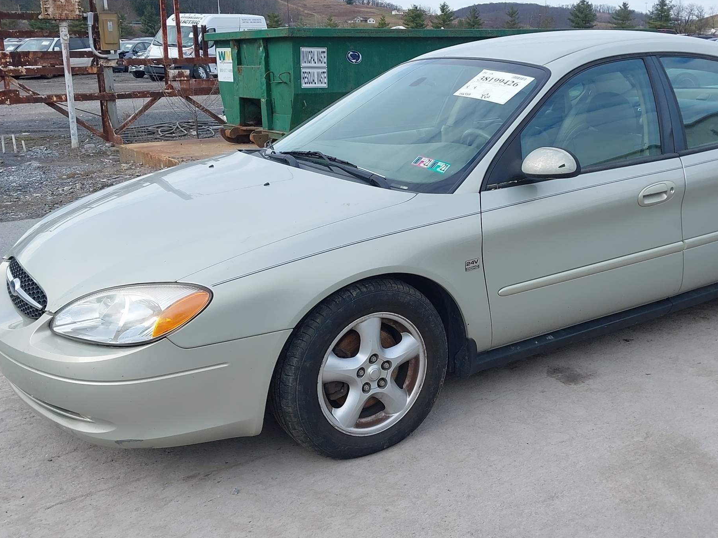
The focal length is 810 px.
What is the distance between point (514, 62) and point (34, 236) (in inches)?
91.1

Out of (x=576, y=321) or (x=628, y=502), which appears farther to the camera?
(x=576, y=321)

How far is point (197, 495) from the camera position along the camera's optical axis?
303 centimetres

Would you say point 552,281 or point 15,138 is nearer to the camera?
point 552,281

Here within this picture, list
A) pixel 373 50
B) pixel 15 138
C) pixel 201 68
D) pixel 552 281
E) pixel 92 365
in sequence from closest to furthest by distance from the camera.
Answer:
pixel 92 365 → pixel 552 281 → pixel 373 50 → pixel 15 138 → pixel 201 68

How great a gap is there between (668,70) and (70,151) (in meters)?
10.1

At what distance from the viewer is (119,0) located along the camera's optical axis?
7680 centimetres

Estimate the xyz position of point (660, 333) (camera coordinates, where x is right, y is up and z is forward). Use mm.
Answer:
(1649, -353, 4362)

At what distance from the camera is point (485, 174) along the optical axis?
3381mm

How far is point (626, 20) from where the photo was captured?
135 feet

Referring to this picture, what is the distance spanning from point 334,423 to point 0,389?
1773 millimetres

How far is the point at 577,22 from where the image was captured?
127 feet

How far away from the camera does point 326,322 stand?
2952mm

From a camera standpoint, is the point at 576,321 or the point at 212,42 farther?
the point at 212,42

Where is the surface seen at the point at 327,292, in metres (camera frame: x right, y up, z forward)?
(-0.11, -0.08, 2.95)

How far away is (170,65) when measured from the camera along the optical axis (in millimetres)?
12227

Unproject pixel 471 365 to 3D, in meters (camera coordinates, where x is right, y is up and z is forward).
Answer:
(0.48, -0.41, 3.43)

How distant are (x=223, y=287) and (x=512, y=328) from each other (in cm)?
132

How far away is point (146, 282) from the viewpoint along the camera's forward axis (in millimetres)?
2878

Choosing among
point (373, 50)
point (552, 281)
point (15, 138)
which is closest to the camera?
point (552, 281)

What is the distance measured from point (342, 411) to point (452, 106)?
1.56m

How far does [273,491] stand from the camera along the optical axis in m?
3.02

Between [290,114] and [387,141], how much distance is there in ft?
18.8
